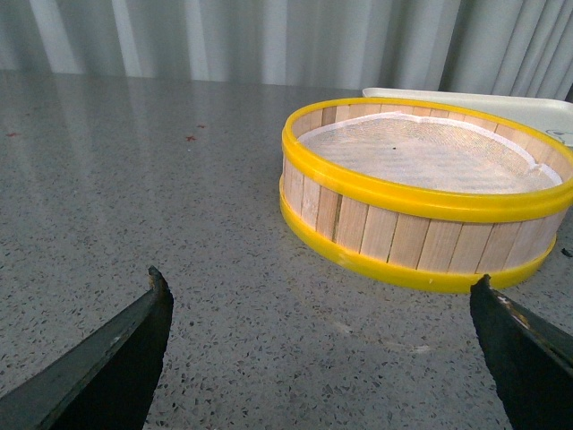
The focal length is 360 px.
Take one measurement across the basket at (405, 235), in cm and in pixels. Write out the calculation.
Real size ≈ 18.3 cm
Edge pixels: (282, 174), (564, 216)
Size in pixels = √((564 − 282)² + (216 − 174)²) = 285 px
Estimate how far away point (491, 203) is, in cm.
19.0
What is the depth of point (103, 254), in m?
0.237
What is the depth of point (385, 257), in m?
0.218
